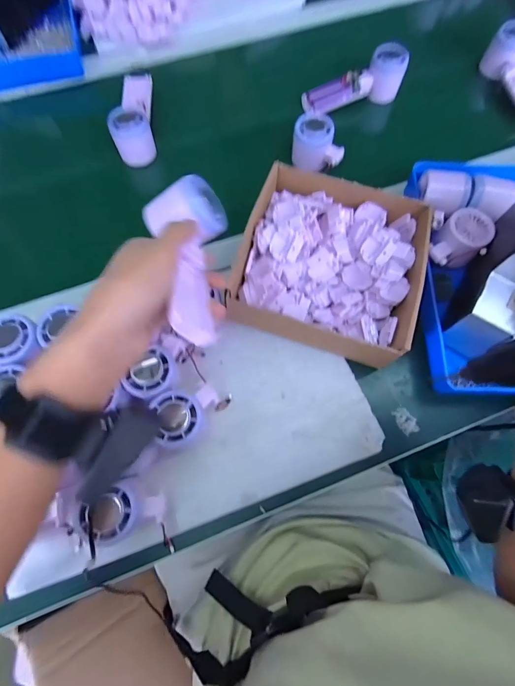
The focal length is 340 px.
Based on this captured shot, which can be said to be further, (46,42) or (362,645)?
(46,42)

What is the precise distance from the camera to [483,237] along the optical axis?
410mm

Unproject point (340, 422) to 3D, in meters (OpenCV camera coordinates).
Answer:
(0.095, 0.091, 0.390)

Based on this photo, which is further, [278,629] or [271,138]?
[271,138]

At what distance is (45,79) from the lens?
0.57 meters

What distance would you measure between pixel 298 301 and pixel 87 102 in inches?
26.19

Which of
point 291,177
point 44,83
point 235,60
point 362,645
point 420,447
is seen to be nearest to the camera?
point 362,645

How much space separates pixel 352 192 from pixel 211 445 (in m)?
0.35

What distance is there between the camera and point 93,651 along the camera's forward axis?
422 mm

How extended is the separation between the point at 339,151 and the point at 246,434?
0.41m

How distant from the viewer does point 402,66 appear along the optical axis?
0.53 m

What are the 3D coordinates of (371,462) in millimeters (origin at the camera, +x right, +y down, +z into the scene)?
(128, 133, 381)

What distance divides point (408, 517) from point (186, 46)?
0.87m

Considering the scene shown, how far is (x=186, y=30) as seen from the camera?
613 mm

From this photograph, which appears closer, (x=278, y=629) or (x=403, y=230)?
(x=278, y=629)

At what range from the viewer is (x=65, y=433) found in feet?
0.68

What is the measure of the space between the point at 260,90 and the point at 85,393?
0.84m

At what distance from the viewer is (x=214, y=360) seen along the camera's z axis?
1.340 feet

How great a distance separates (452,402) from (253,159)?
716 mm

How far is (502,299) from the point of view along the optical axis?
0.35m

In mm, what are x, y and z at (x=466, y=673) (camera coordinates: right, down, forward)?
(134, 212, 219)

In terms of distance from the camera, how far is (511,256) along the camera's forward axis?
0.33 m

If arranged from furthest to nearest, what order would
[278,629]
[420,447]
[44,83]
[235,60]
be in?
[235,60] > [44,83] > [420,447] > [278,629]
